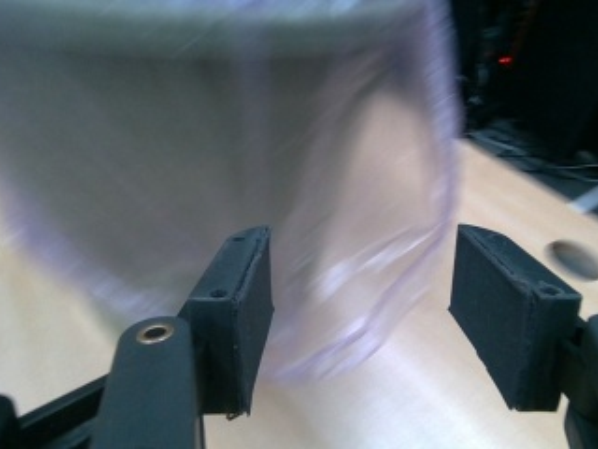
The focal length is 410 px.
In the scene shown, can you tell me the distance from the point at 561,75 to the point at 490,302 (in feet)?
6.074

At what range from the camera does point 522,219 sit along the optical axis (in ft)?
1.259

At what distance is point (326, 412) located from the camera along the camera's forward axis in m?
0.229

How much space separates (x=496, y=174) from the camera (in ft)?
1.439

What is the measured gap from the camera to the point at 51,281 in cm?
27.8

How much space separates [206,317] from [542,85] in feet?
6.446

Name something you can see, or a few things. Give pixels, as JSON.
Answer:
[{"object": "film", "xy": [370, 244]}]

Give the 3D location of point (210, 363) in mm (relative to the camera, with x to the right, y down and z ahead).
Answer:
(-15, 24, 70)

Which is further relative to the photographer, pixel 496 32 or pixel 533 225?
pixel 496 32

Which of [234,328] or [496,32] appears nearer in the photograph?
[234,328]

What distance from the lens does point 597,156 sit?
66.03 inches

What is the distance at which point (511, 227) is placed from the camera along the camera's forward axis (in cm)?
37.2

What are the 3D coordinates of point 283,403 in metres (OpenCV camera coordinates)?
(-0.008, 0.101, 0.231)

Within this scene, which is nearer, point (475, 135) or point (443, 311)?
point (443, 311)

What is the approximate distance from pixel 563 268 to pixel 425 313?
150 millimetres

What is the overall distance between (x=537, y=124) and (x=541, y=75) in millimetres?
200

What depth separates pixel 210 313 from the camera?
68 mm

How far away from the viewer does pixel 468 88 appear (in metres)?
1.846
